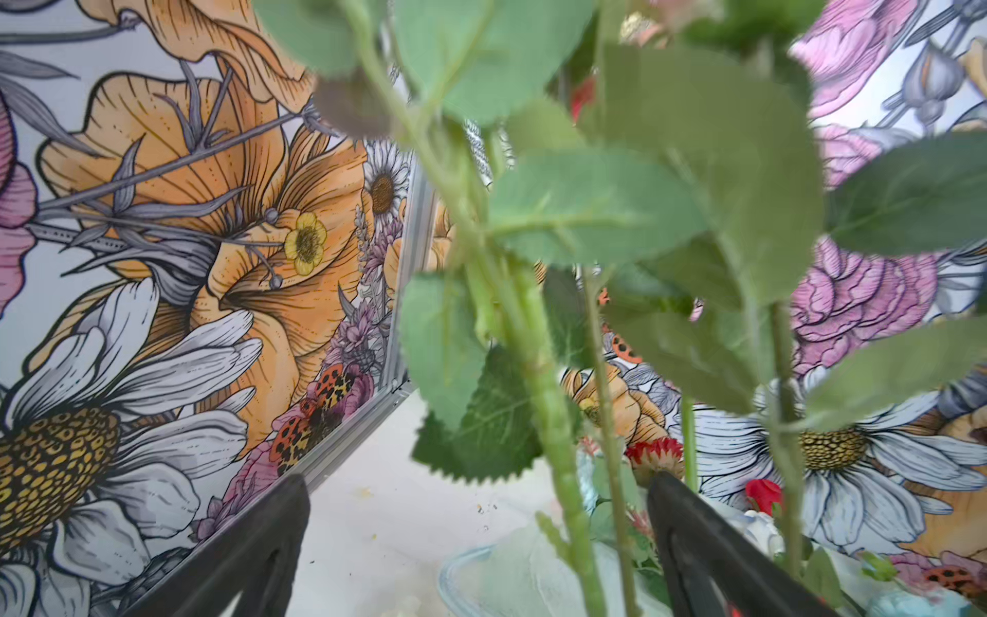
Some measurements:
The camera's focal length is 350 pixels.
Compute the lateral displacement of the white bloom at (97, 476) from the center of the fingertips. Report lengths in centimeters. Answer: Left by 28.0 cm
how much further does the gripper need to advance to be level with the white bloom at (97, 476)
Report lengths in centimeters. Answer: Roughly 10.8 cm
